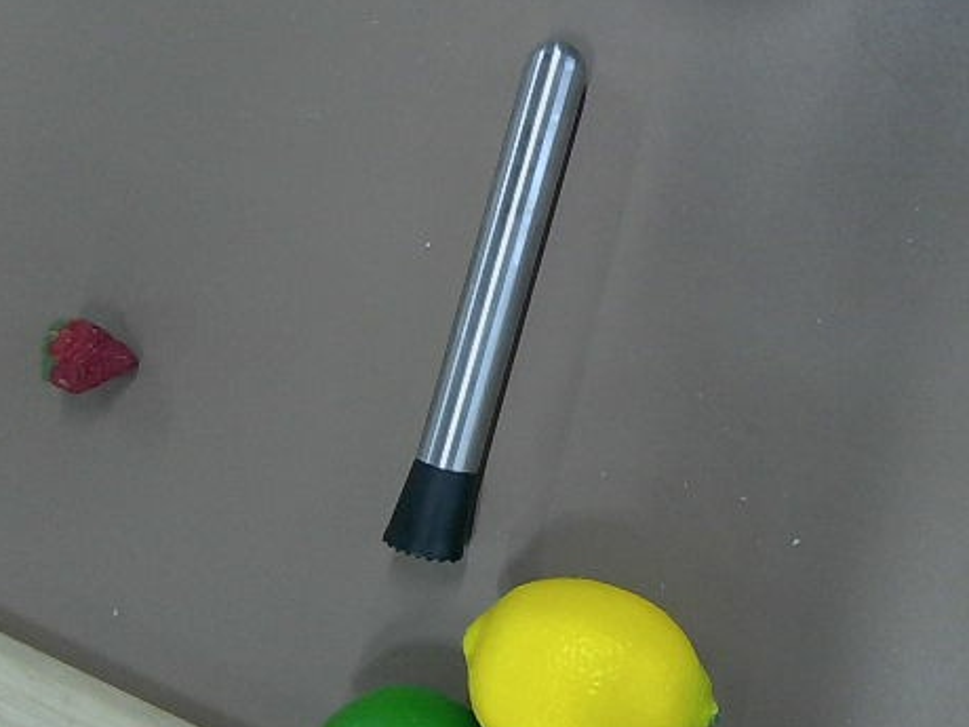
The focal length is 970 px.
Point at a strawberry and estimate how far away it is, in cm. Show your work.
Pixel: (81, 355)
Opposite edges: (70, 320), (98, 383)
Span in pixels = √((98 − 70)² + (383 − 320)²) = 69 px
True span ≈ 3.0 cm
Depth = focal length × true span ÷ span in pixels = 970 × 3.0 ÷ 69 = 42.2 cm
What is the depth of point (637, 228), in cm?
38.6
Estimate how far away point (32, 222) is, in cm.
45.6
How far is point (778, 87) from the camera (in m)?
0.376
